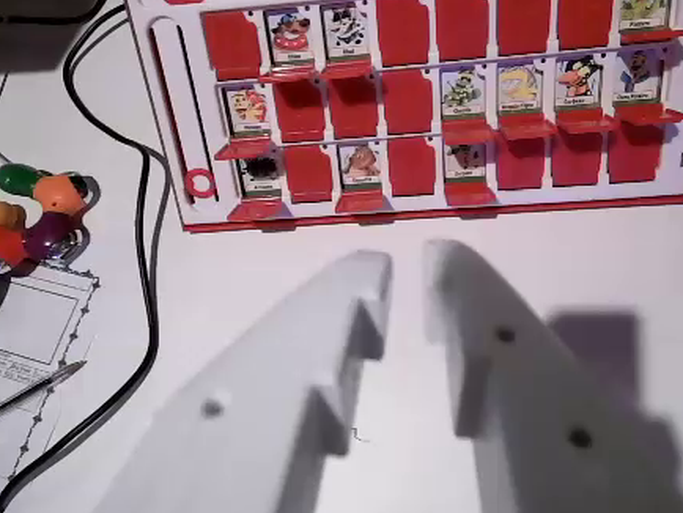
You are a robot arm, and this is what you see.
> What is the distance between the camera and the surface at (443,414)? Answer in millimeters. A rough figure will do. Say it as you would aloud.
three hundred five millimetres
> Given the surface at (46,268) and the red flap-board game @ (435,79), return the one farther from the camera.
the surface at (46,268)
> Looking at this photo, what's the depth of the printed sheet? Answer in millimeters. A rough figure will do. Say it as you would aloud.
three hundred fifty-three millimetres
